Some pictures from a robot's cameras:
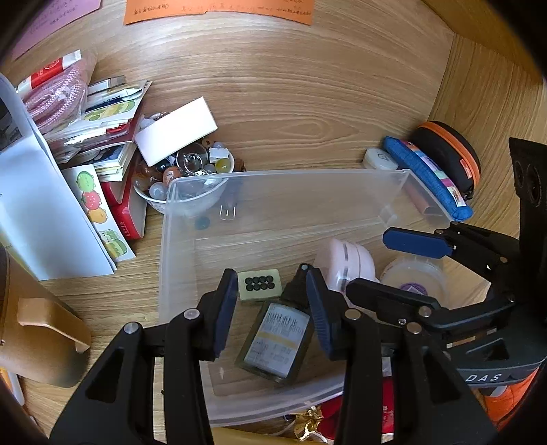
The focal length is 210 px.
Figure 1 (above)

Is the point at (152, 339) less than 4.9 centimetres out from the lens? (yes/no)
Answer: no
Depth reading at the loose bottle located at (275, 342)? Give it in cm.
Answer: 11.2
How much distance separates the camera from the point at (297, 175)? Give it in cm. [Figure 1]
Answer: 17.5
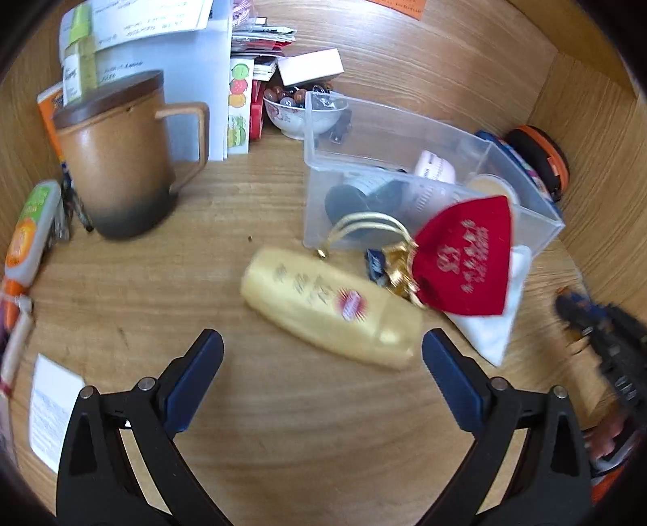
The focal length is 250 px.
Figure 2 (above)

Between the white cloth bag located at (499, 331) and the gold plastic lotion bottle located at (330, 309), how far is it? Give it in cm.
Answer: 13.5
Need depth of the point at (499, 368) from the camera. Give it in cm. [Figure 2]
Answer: 14.4
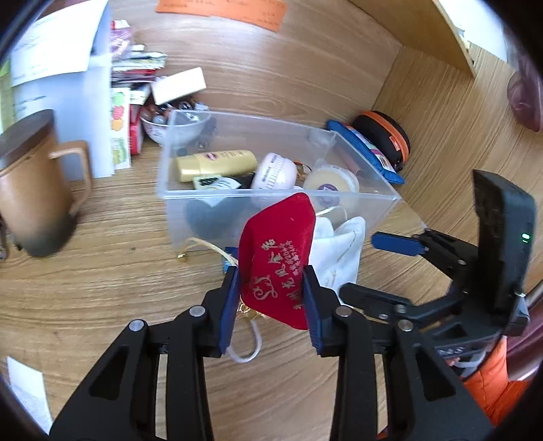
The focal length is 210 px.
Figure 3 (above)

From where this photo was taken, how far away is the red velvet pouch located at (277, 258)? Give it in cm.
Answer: 10.8
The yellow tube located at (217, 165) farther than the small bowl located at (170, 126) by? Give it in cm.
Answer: 5.6
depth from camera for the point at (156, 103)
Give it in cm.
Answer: 21.6
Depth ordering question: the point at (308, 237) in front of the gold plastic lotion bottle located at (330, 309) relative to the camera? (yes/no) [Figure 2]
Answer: no
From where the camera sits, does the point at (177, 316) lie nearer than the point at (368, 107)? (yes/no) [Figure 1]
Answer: yes
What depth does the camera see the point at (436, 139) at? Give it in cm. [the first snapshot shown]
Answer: 26.9
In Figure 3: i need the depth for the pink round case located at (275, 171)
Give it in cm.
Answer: 19.7
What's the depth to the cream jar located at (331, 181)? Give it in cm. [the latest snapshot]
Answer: 22.9
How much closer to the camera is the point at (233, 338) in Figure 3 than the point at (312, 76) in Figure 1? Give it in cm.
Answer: 8.3
